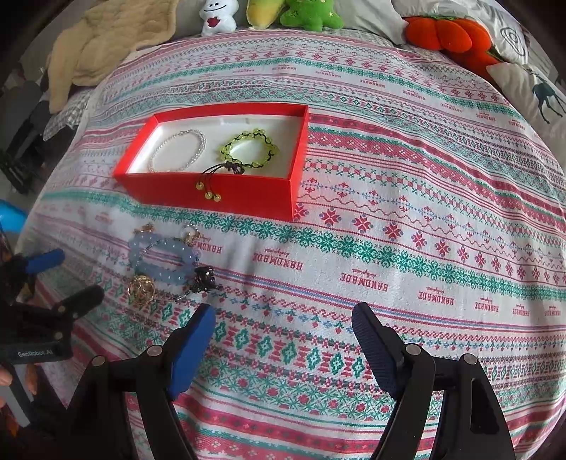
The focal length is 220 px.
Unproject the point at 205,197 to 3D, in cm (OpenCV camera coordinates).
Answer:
(-6.7, -4.4, 17.5)

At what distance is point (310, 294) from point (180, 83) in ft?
1.29

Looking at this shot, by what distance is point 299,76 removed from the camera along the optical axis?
26.1 centimetres

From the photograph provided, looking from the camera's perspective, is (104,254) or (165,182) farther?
(104,254)

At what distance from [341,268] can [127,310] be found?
0.665 feet

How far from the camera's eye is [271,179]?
13.8 cm

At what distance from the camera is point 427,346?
0.14 metres

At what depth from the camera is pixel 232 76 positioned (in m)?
0.27

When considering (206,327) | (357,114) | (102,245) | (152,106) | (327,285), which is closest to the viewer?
(206,327)

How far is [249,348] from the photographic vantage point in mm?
147

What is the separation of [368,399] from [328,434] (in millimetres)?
41

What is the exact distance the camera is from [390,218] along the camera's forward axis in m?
0.18

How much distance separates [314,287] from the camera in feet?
0.55

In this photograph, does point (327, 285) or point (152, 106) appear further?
point (152, 106)

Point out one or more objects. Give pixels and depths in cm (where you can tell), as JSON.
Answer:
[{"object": "beige blanket", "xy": [105, 46]}, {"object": "yellow-green bead bracelet", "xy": [249, 149]}, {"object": "light blue bead bracelet", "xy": [163, 258]}, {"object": "red box", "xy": [226, 193], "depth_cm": 16.3}, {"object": "silver bead bracelet", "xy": [178, 150]}]

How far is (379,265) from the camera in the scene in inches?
6.61

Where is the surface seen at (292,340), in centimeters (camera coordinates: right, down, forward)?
(0.6, 6.7, 15.0)

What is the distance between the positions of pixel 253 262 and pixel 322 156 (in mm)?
131
